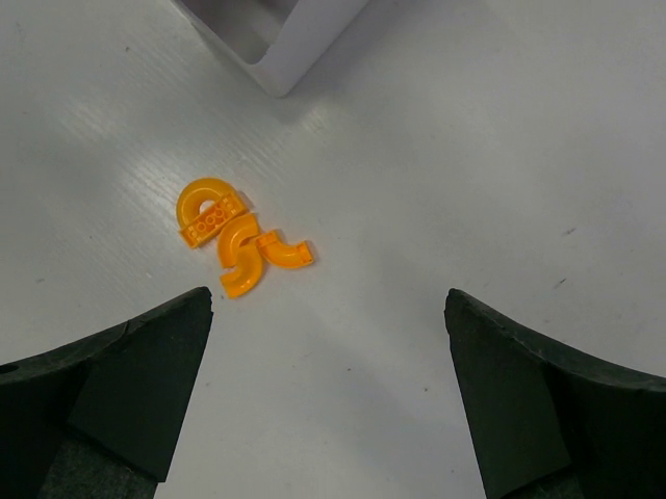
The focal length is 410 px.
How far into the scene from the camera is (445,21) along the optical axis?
27.1cm

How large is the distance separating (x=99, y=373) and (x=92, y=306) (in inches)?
10.20

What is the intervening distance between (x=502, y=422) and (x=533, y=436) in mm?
16

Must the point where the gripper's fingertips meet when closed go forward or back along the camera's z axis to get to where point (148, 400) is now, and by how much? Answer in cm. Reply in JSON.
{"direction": "back", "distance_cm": 4.7}

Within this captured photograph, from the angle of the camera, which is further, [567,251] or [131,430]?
[567,251]

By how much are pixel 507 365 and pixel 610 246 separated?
0.244 m

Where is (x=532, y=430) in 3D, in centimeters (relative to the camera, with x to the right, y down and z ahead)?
(3.8, 3.7, 8.1)

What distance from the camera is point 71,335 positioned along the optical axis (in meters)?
0.304

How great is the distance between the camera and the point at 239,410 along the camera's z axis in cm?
30.7

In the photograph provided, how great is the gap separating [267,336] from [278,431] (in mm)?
75

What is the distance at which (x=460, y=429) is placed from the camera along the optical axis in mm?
303

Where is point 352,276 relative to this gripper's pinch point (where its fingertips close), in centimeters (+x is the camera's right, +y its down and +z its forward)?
(1.3, 0.2, 14.3)

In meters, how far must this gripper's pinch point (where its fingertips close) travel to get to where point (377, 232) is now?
0.145

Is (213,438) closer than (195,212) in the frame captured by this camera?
No

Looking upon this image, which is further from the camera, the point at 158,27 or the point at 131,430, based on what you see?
the point at 158,27

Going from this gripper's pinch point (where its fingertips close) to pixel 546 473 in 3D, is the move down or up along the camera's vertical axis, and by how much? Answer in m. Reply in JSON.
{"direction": "down", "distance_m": 0.024}

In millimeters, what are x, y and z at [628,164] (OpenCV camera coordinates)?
(197, -57, 277)

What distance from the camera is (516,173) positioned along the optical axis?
280 millimetres

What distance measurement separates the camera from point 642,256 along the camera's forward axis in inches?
11.17

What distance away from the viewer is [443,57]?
0.897 ft

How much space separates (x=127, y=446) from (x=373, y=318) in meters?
0.215

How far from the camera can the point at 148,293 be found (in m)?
0.299

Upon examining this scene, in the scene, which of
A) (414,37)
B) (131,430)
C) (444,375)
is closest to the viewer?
(131,430)

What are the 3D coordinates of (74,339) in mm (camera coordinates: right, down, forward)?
(-201, 69, 304)

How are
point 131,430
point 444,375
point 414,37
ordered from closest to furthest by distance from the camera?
1. point 131,430
2. point 414,37
3. point 444,375

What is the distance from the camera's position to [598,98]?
0.273 m

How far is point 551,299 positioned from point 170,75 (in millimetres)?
310
